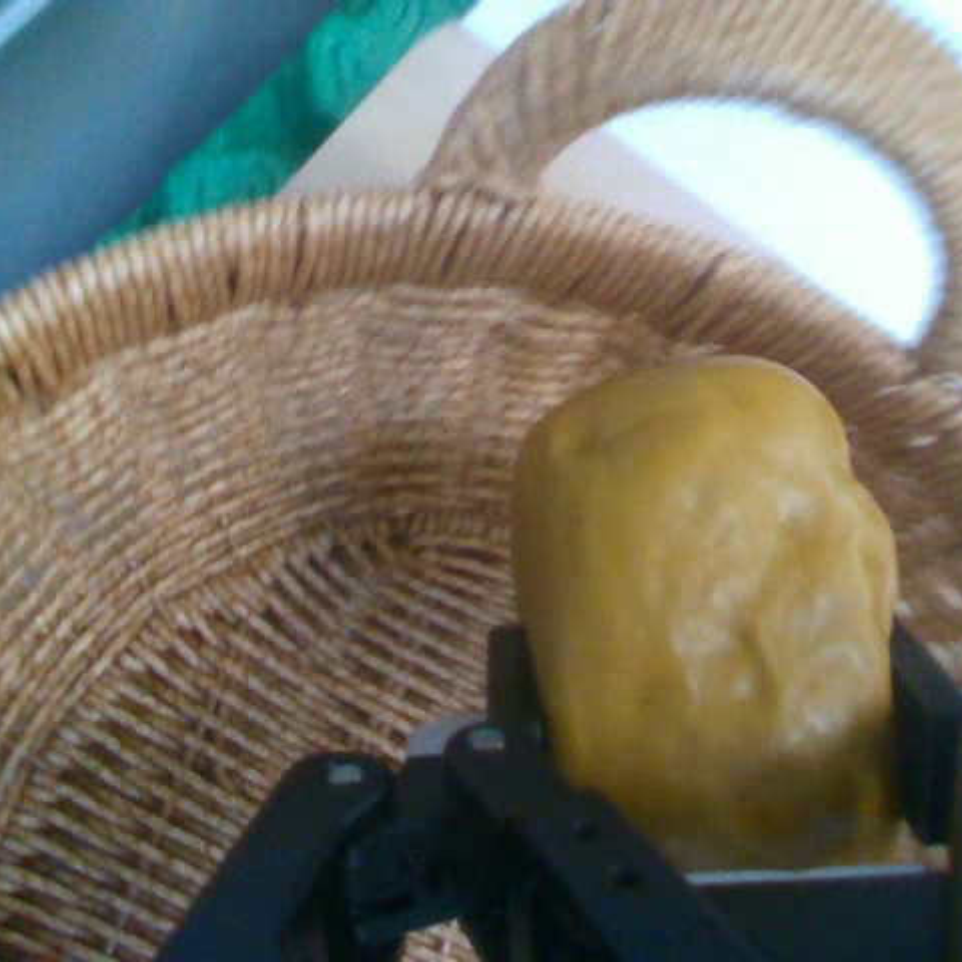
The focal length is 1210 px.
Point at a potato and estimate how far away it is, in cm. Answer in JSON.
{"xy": [708, 600], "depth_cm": 14.6}
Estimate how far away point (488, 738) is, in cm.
13.2
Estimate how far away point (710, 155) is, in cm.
31.4
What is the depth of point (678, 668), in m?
0.144
